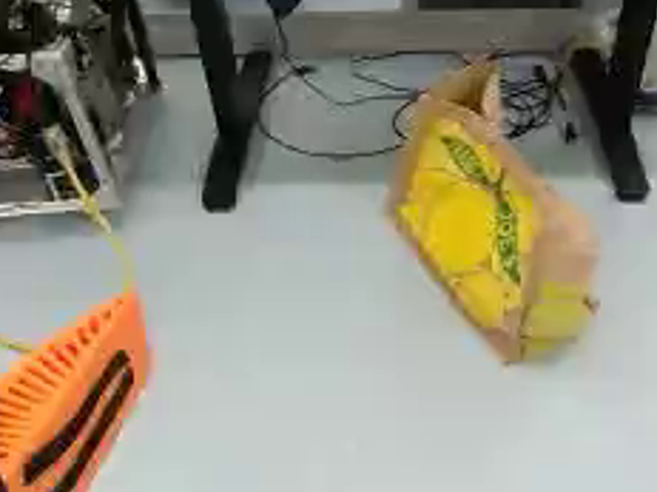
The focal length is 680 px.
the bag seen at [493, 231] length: 1.6 feet.
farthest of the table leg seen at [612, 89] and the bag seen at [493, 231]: The table leg.
